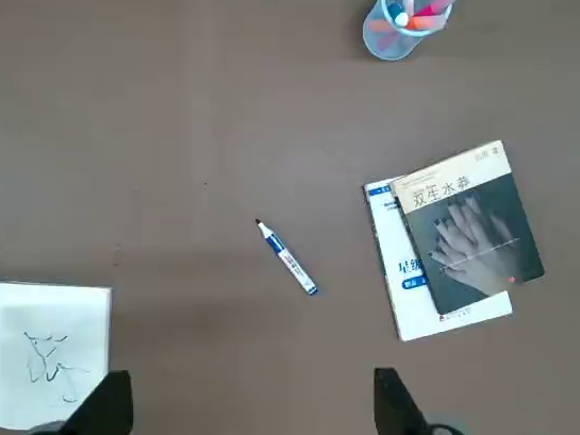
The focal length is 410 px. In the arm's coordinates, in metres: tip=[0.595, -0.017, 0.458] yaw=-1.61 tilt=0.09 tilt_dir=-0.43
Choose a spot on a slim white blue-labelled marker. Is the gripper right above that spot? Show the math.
Slim white blue-labelled marker: pixel (276, 244)
Going straight down, the gripper lands at: (263, 255)
Gap right in the image ≈ 0.017 m
Gap up in the image ≈ 0.018 m
Image right, in the arm's axes = (cos(yaw), sin(yaw)) = (cos(-1.61), sin(-1.61)) = (-0.039, -0.999)
Image up, in the arm's axes = (-sin(yaw), cos(yaw)) = (0.999, -0.039)
Move = gap right × image right + gap up × image up = 0.017 × (-0.039, -0.999) + 0.018 × (0.999, -0.039) = (0.017, -0.018) m
Target = tip + move = (0.595, -0.017) + (0.017, -0.018) = (0.612, -0.035) m
Distance to move = √(0.017² + (-0.018)²) = 0.025 m
Lined up (within 0.02 m)? 0.025 ≥ 0.02, so no
